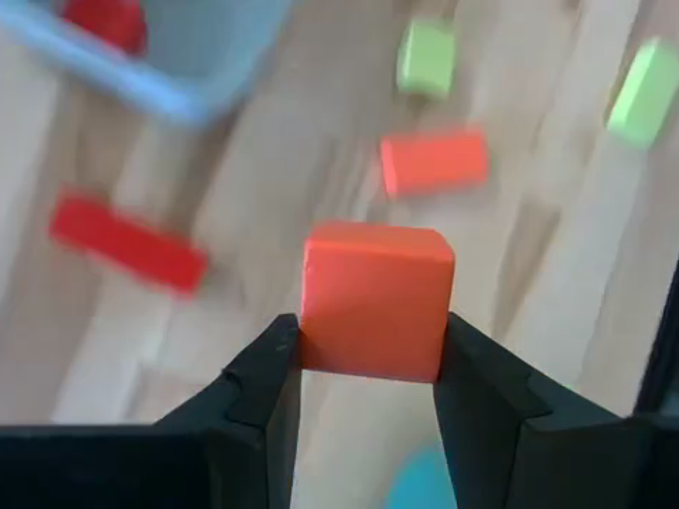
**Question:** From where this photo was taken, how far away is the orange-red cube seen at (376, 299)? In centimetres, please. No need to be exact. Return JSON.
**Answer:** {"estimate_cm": 9}

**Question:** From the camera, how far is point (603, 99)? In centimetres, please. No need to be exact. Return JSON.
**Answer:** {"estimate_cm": 32}

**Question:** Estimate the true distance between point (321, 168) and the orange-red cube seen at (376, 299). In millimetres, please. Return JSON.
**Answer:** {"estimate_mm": 184}

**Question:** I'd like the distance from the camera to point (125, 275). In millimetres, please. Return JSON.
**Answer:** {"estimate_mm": 238}

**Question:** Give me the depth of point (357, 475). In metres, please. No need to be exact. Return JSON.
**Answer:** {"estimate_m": 0.27}

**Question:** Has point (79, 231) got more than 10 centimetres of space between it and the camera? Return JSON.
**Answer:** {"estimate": true}

